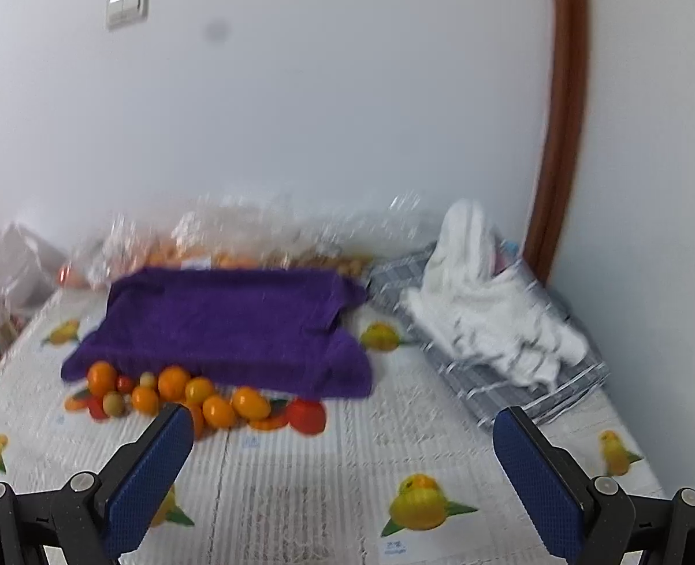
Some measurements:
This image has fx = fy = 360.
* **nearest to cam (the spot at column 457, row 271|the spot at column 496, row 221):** spot at column 457, row 271
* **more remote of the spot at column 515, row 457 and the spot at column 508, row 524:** spot at column 508, row 524
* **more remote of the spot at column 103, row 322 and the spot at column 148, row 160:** spot at column 148, row 160
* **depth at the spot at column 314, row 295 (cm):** 52.9
